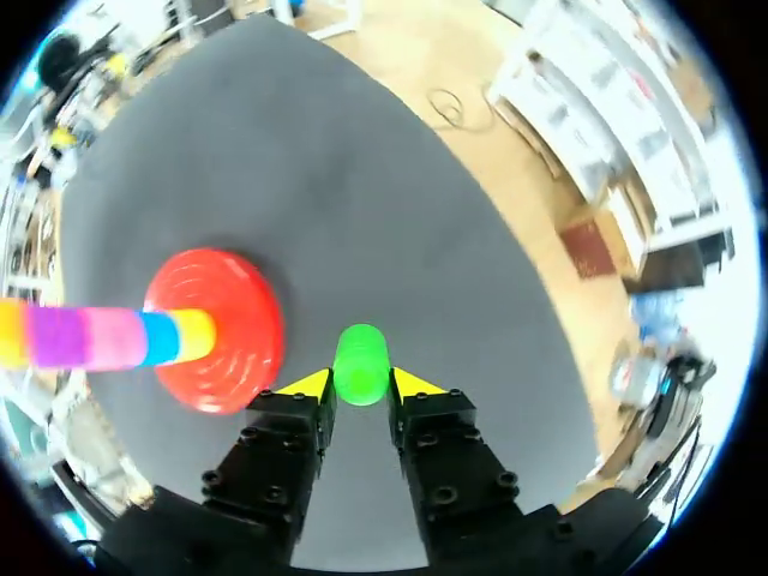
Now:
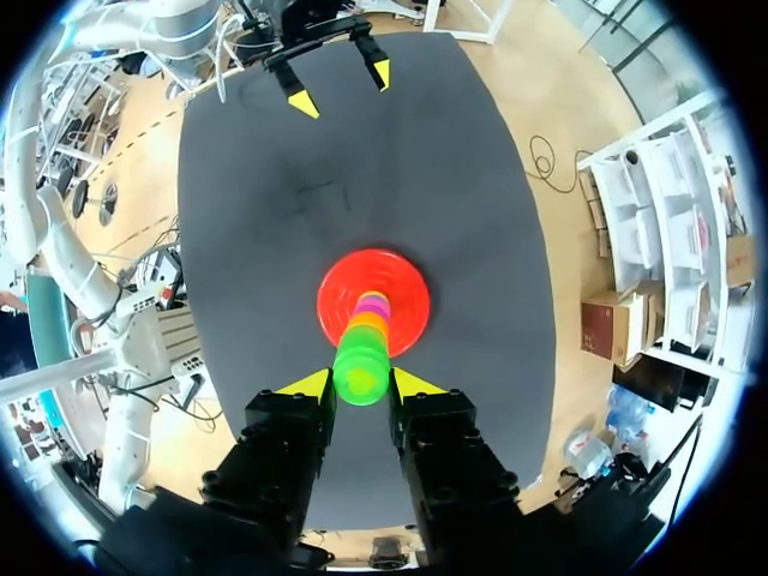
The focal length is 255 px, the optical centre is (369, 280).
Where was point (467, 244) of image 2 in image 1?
[295, 190]
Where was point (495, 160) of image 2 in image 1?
[311, 82]
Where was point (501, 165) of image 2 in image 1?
[321, 82]
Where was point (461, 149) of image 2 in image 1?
[264, 94]
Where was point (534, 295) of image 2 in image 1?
[452, 215]
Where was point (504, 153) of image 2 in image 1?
[324, 70]
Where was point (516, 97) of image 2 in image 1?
[397, 65]
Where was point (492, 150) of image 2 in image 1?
[306, 75]
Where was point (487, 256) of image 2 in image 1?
[335, 191]
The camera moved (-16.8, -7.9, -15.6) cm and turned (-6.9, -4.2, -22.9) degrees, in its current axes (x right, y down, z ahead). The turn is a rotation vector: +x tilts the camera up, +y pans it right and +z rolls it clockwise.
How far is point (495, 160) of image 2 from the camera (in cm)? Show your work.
Same point in image 1: (311, 82)
Lens distortion: too large to triangulate
Estimated depth ≈ 37.4 cm
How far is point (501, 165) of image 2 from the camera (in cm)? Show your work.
Same point in image 1: (321, 82)
Lens distortion: too large to triangulate
Estimated depth ≈ 37.4 cm
